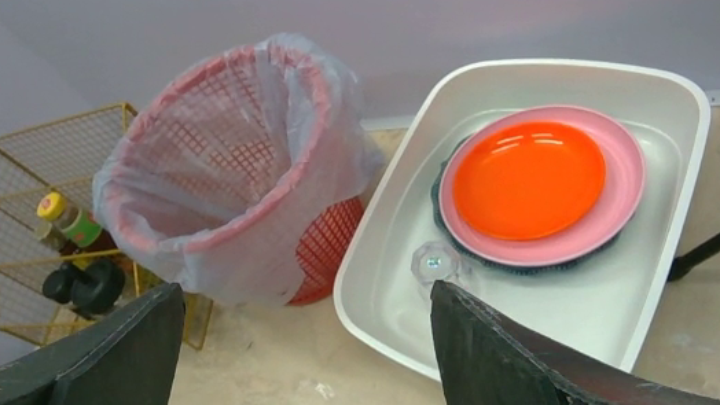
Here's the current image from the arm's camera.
Q: Does hugging the left side of the frame give more or less clearance from the orange plate @ (532, 179) than hugging the right side?
A: more
Q: To put the plastic bag @ (213, 186) at the image centre by sliding the object itself, should it move right or left?
A: right
Q: If this photo were rotated a quarter turn clockwise, which part would the pink plate @ (617, 203) end up in, top or bottom?
A: bottom
